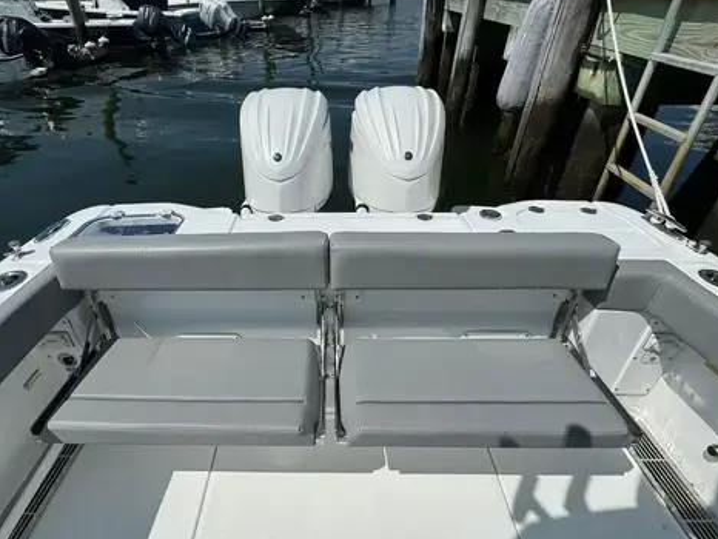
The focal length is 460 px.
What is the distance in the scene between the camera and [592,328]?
177 cm

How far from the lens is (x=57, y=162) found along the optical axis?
5.88 meters

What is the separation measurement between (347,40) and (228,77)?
741cm

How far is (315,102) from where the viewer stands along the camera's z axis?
2.67 metres

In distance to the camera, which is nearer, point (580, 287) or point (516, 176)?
point (580, 287)

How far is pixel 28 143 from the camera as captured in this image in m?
6.39

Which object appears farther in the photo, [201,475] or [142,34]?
[142,34]

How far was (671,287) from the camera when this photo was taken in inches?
62.3

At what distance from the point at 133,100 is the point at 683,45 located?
886 centimetres

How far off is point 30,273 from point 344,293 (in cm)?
109

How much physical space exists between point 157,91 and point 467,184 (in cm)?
717

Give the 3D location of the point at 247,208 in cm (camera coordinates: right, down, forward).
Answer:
(-58, -31, 235)

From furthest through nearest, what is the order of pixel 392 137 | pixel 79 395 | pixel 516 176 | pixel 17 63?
pixel 17 63 → pixel 516 176 → pixel 392 137 → pixel 79 395

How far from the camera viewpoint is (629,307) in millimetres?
1656

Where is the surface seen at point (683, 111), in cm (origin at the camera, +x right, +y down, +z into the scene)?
(564, -277, 868)

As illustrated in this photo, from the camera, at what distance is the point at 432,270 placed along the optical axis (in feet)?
4.97

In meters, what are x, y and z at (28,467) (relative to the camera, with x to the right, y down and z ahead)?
(-1.17, 0.70, 1.54)

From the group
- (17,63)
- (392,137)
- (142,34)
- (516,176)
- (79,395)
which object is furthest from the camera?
(142,34)

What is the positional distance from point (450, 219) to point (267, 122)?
1.20 metres

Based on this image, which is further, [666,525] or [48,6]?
[48,6]

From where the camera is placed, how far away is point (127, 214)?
6.20 ft

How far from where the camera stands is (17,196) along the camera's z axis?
494 cm

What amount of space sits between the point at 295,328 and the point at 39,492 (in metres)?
1.05
